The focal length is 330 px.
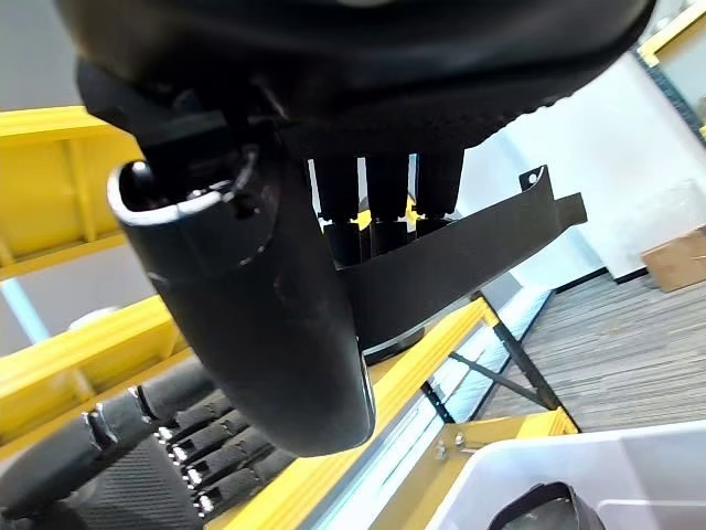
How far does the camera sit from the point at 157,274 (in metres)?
0.05

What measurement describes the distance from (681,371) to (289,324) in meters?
1.57

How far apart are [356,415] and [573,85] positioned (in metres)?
0.07

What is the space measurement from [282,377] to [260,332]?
1.1 centimetres

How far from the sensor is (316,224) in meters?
0.06

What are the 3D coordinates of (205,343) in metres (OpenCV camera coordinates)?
(-0.027, 0.013, 0.062)

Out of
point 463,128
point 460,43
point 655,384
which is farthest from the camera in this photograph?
point 655,384

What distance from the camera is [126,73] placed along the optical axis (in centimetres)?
4.5

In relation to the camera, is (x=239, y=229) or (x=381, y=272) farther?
(x=381, y=272)

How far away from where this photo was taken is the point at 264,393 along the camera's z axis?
0.07m

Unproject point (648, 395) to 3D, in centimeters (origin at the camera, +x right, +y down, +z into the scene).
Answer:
(99.9, 40.4, 111.6)

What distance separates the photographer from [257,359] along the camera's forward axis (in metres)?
0.06

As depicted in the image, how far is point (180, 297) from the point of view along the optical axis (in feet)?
0.18

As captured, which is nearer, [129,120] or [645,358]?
[129,120]

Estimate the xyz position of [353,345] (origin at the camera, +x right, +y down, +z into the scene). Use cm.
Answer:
(0.0, 1.5, 7.2)

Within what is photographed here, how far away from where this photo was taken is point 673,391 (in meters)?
1.06

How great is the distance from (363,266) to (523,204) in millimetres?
68

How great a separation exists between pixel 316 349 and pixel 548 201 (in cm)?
9.9

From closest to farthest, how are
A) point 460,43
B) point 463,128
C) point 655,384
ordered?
point 460,43 → point 463,128 → point 655,384

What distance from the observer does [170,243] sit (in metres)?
0.05

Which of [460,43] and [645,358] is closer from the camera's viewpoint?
[460,43]

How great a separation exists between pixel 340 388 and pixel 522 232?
0.250 feet

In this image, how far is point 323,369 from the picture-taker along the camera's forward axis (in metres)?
0.07
